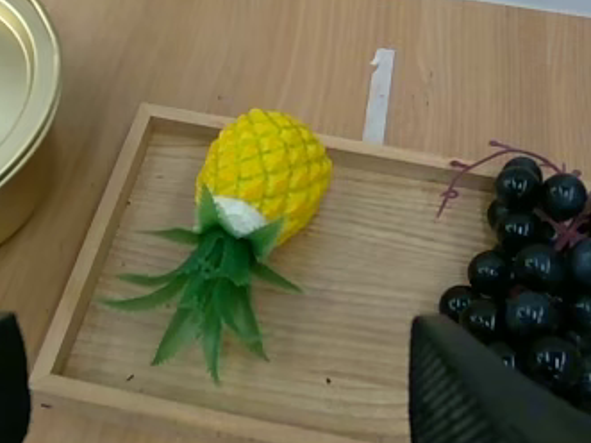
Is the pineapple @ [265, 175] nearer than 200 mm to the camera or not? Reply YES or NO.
NO

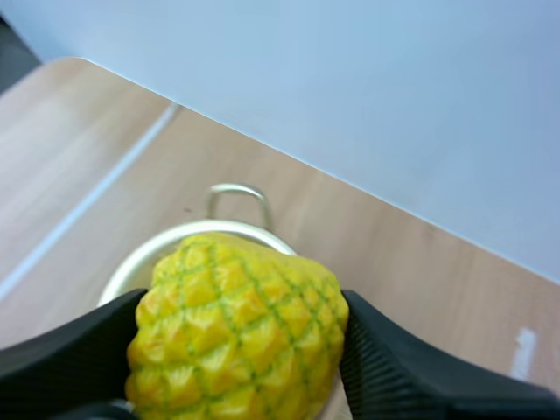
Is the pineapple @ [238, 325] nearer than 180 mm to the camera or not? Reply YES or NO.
YES

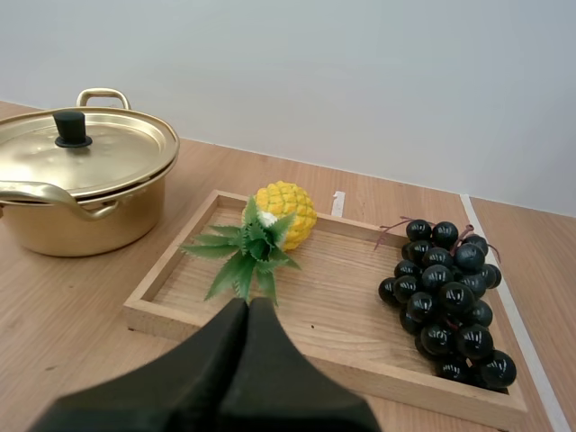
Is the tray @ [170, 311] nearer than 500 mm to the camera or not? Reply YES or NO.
YES

